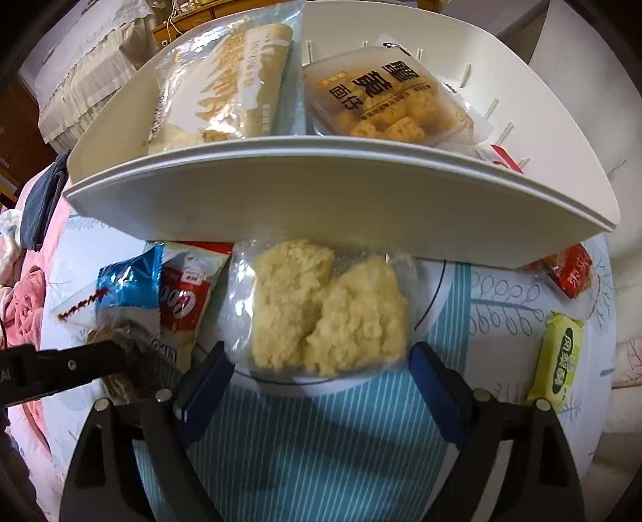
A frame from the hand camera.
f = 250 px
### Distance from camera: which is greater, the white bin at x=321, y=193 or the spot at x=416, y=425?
the spot at x=416, y=425

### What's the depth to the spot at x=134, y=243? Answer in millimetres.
~156 mm

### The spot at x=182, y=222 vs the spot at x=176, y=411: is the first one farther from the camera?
yes

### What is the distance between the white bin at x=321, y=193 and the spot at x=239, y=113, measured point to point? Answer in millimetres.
~60 mm

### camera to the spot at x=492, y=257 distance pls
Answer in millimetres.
~114 mm

